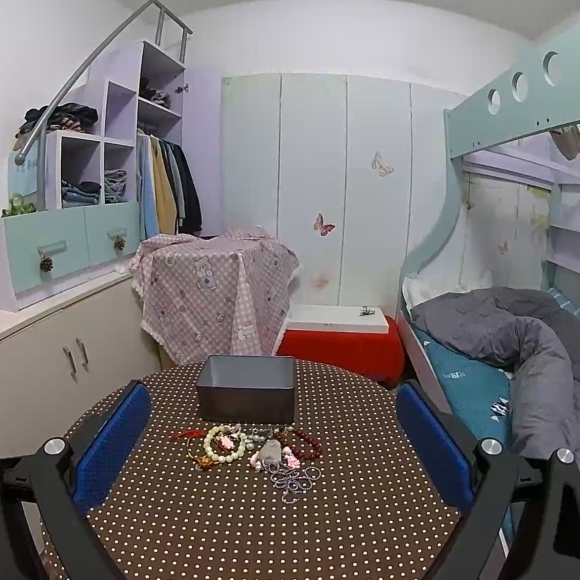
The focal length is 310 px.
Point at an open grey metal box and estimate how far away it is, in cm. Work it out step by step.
Pixel: (246, 393)
Endpoints: (196, 388), (295, 390)
Size in pixels = √((295 − 196)² + (390 − 388)²) = 99 px
True size ≈ 14.0 cm
Distance from the camera = focal length × true size ÷ size in pixels = 310 × 14.0 ÷ 99 = 43.8 cm
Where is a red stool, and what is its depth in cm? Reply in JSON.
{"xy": [343, 347], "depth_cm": 156.1}
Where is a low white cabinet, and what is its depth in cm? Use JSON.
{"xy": [42, 332], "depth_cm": 70.0}
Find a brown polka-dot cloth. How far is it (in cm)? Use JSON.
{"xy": [253, 534], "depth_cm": 24.6}
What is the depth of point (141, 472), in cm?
31.9
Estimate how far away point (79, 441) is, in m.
0.068
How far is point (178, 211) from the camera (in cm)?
151.1
